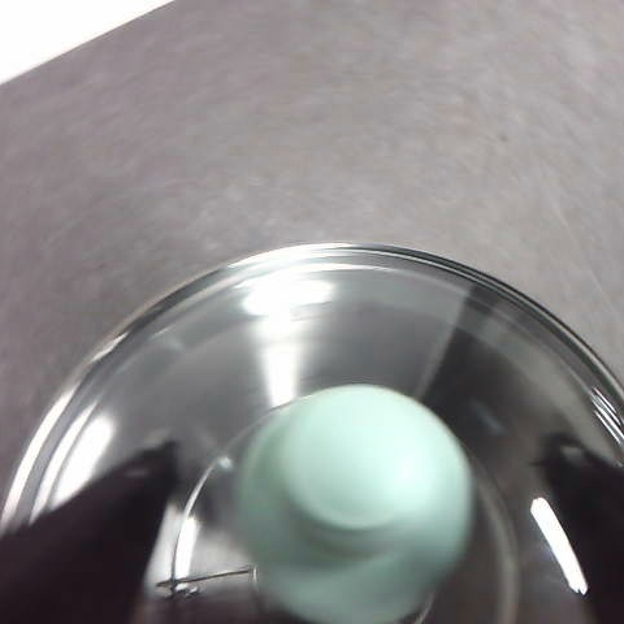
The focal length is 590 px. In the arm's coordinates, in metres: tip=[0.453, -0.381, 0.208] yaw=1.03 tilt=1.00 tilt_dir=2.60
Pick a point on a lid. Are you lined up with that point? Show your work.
Lid: at (281, 325)
Spot straight below the gripper: (366, 454)
Error right in the image ≈ -0.025 m
Error up in the image ≈ 0.053 m
Image right, in the arm's axes = (cos(yaw), sin(yaw)) = (cos(1.03), sin(1.03)) = (0.515, 0.857)
Image up, in the arm's axes = (-sin(yaw), cos(yaw)) = (-0.857, 0.515)
Move = error right * image right + error up * image up = -0.025 * (0.515, 0.857) + 0.053 * (-0.857, 0.515) = (-0.058, 0.006) m
New position = tip + move = (0.453, -0.381) + (-0.058, 0.006) = (0.395, -0.375) m
Distance to move = sqrt((-0.058)^2 + 0.006^2) = 0.058 m
Lined up (within 0.02 m)? 0.058 >= 0.02, so no
